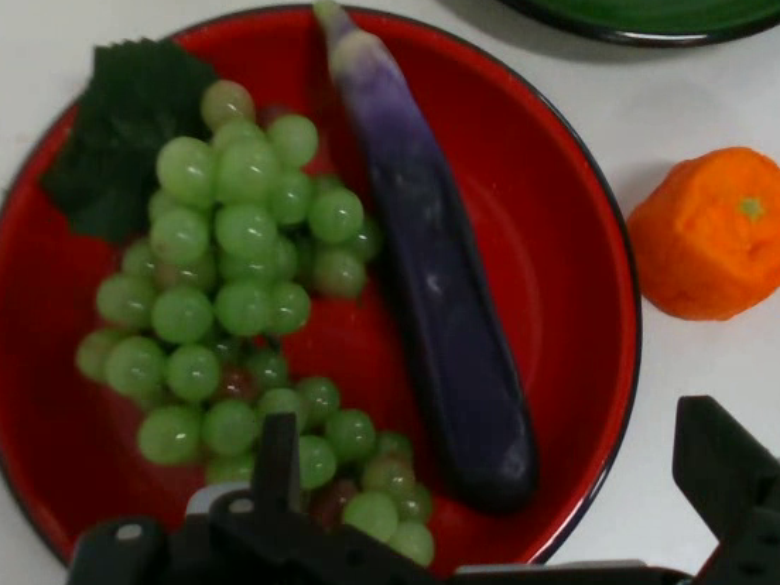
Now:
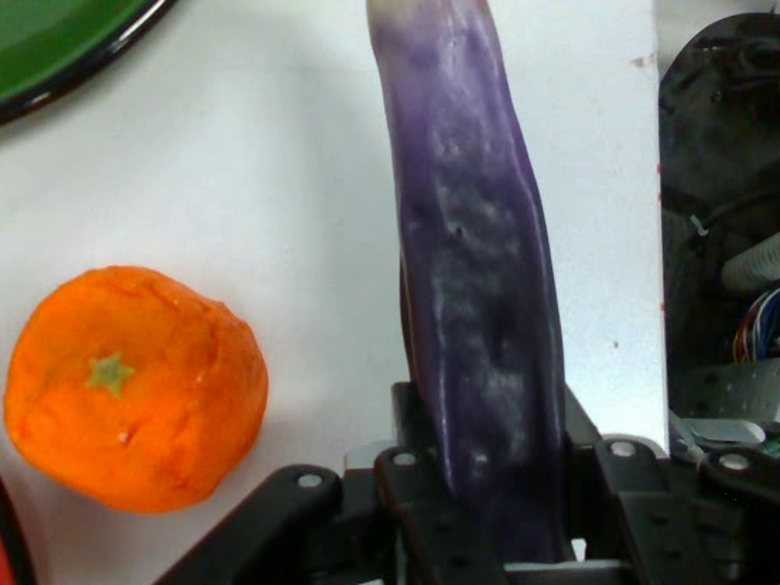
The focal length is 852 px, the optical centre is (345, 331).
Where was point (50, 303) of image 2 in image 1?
[720, 156]
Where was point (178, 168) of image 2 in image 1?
[745, 111]
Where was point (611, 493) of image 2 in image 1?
on the gripper
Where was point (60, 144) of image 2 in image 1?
[672, 72]
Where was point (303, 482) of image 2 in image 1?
out of view
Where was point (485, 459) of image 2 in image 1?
out of view
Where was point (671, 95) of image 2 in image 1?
out of view
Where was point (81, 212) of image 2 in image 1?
[674, 119]
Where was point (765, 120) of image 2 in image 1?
out of view
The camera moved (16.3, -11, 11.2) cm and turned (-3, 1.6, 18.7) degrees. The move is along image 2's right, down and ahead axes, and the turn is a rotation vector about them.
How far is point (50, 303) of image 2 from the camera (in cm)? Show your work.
Match in image 1: (720, 156)
Lens distortion: small
With the camera's turn undone = (720, 156) rotated by (3, -1.6, -18.7) degrees = (615, 3)
Shift in x = 615 − 50 = 565 px
Pixels from centre = 615 − 345 = 270 px
Depth = (focal length × move right − pixels from centre × move ahead) ÷ shift = (852 × 16.3 − 270 × 11.2) ÷ 565 = (13887.6 − 3024) ÷ 565 = 10863.6 ÷ 565 = 19.2 cm
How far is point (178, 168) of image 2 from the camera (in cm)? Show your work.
Match in image 1: (745, 111)
Lens distortion: small
With the camera's turn undone = (745, 111) rotated by (3, -1.6, -18.7) degrees = (625, -48)
Shift in x = 625 − 178 = 447 px
Pixels from centre = 625 − 345 = 280 px
Depth = (focal length × move right − pixels from centre × move ahead) ÷ shift = (852 × 16.3 − 280 × 11.2) ÷ 447 = (13887.6 − 3136) ÷ 447 = 10751.6 ÷ 447 = 24.1 cm
